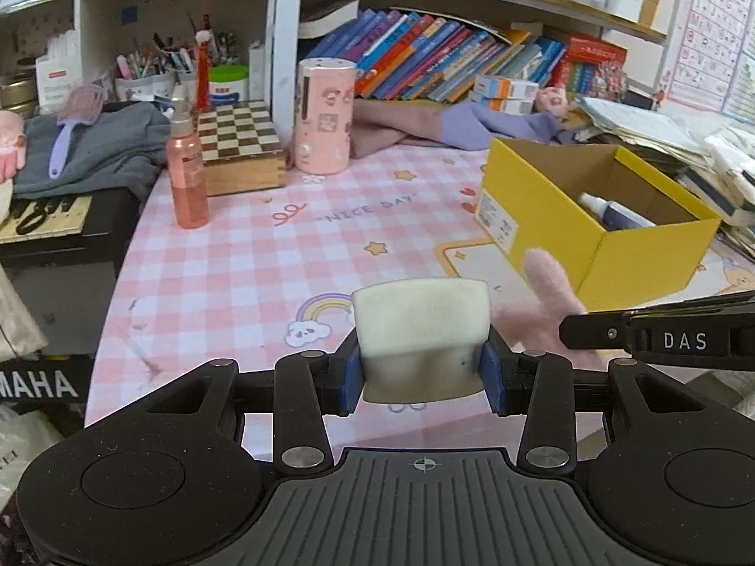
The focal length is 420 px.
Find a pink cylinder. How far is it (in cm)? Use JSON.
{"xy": [323, 115], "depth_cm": 56.2}
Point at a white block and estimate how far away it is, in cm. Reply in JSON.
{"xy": [423, 329], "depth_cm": 12.4}
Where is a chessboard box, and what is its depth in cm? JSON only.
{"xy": [238, 148], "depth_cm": 54.5}
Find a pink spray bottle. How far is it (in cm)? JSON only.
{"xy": [186, 173], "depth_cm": 41.3}
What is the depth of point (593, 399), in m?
0.09
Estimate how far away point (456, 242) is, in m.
0.52
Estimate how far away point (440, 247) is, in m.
0.50
